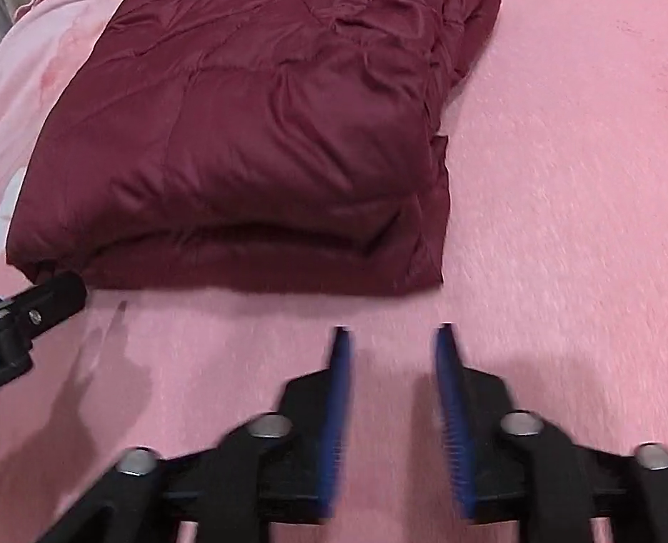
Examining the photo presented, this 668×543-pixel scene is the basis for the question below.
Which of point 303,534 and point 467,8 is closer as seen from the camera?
point 303,534

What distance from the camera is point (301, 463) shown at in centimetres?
7.6

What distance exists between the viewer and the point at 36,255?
190mm

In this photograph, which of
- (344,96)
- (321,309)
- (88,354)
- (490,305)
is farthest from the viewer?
(88,354)

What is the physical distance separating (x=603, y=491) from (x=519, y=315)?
81mm

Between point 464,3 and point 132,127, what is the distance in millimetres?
155

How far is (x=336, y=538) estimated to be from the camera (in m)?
0.12

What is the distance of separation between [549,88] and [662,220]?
0.308 ft

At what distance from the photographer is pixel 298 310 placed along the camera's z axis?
0.17m

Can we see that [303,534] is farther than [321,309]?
No

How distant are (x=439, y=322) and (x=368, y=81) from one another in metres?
0.08

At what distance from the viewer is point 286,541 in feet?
0.40

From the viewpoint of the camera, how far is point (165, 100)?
0.474ft

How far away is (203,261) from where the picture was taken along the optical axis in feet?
0.55

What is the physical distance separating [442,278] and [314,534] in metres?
0.10

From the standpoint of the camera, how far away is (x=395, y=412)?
5.28 inches

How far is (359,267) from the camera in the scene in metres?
0.14

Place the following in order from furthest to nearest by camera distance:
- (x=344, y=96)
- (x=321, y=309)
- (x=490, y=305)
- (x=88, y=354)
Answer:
(x=88, y=354), (x=321, y=309), (x=490, y=305), (x=344, y=96)

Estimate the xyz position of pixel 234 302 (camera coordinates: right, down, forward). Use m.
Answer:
(-0.041, 0.013, 0.179)

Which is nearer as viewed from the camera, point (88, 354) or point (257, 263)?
point (257, 263)

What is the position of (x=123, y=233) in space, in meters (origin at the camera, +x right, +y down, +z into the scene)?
(-0.085, -0.013, 0.164)

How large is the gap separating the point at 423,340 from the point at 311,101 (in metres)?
0.08

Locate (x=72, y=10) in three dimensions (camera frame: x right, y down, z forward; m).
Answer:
(-0.402, -0.363, 0.482)
